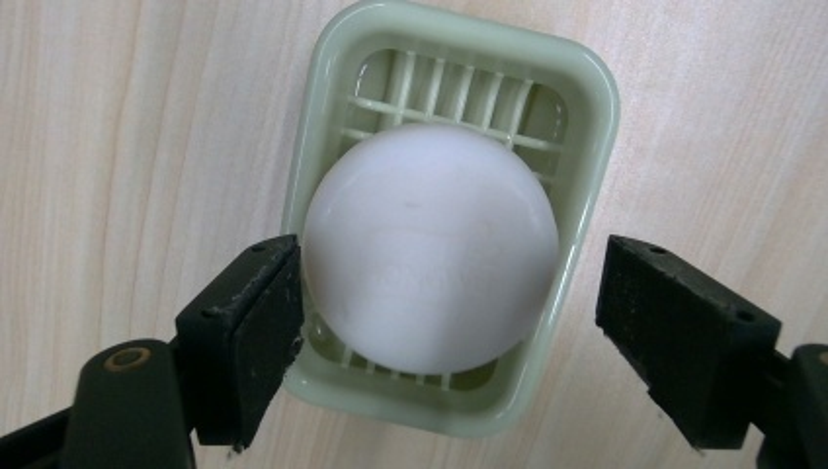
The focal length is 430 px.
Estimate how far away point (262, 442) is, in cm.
17.5
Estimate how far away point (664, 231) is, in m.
0.150
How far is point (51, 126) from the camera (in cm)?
15.0
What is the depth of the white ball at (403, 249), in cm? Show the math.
True size ≈ 6.2 cm
Opposite edges: (303, 249), (557, 249)
Size in pixels = 557 − 303 = 254 px
Distance = focal length × true size / size in pixels = 430 × 6.2 / 254 = 10.5 cm
